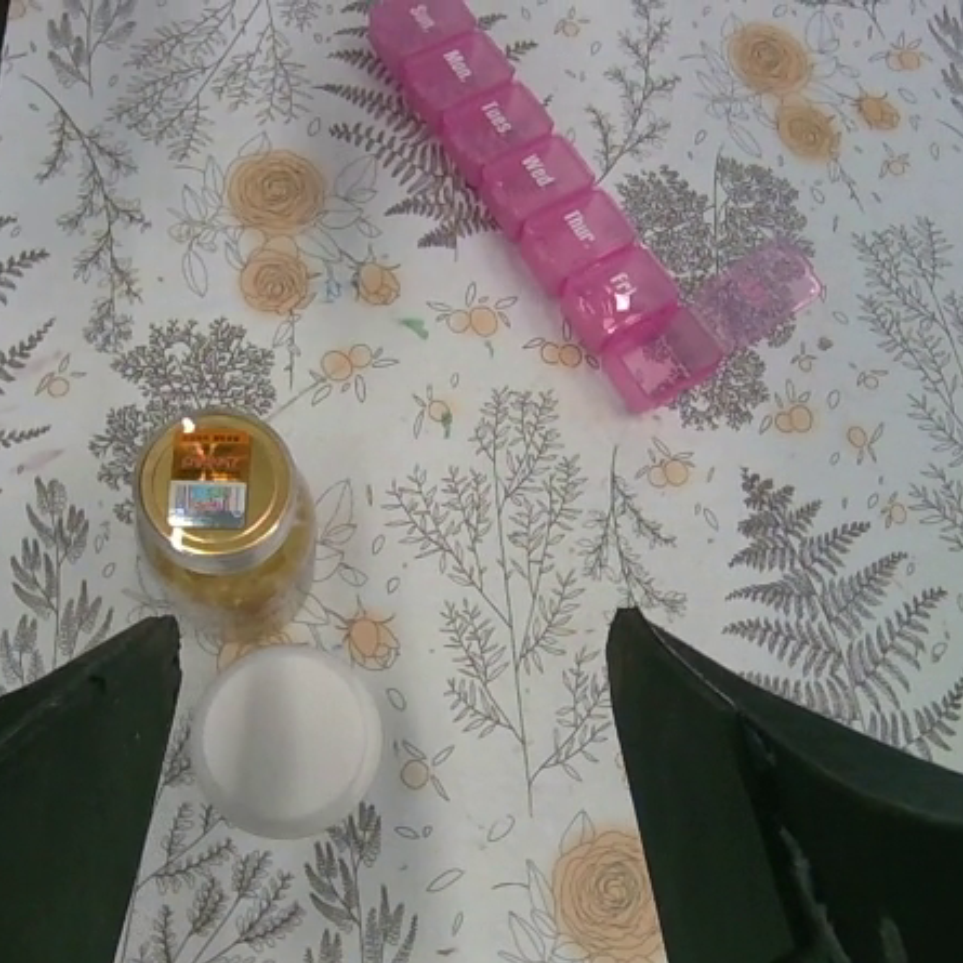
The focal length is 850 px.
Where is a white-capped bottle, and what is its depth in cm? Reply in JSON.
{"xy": [284, 741], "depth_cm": 19.9}
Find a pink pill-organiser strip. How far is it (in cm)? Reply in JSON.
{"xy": [542, 195], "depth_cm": 32.5}
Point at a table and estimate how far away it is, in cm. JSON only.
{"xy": [520, 563], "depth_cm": 30.8}
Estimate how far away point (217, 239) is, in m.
0.331
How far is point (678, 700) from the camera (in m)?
0.113
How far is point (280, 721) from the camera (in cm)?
20.0
